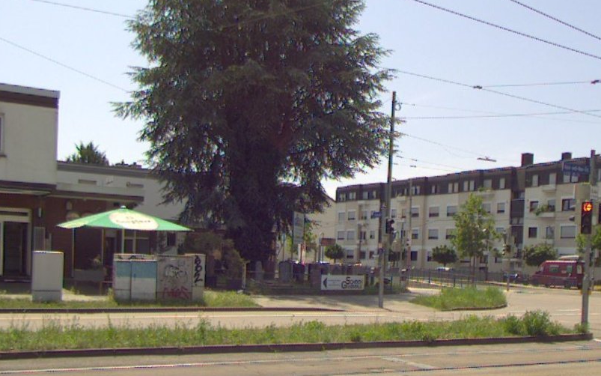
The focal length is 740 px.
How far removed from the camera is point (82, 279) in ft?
93.7

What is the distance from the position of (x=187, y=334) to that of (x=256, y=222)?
27.4 m

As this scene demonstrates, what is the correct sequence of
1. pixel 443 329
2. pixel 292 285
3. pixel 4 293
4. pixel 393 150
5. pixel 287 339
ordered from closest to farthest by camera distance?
pixel 287 339, pixel 443 329, pixel 4 293, pixel 292 285, pixel 393 150

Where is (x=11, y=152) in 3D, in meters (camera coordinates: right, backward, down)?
(-10.29, -26.63, -1.18)

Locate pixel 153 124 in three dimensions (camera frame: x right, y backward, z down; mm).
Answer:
(-7966, -40483, -3184)

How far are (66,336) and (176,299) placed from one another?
11.9 m

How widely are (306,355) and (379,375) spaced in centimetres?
212

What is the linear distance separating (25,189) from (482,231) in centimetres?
5770

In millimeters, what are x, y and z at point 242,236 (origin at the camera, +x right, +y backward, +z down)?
(-2932, -37621, 2392)

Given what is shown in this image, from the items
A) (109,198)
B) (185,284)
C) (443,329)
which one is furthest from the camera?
(109,198)

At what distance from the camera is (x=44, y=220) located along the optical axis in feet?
98.9

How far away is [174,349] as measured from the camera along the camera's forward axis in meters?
11.0

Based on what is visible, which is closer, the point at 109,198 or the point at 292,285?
the point at 292,285

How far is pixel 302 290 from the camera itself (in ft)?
93.2

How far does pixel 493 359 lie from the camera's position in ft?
37.5

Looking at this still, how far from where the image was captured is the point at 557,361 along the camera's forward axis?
11.5 meters

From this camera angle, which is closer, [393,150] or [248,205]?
[248,205]

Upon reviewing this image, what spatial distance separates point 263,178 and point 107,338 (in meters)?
27.8

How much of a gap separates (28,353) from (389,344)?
612 centimetres

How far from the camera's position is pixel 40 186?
2690 cm

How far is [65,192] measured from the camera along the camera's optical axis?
100 feet

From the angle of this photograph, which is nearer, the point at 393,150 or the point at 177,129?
the point at 177,129

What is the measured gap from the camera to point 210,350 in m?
11.1
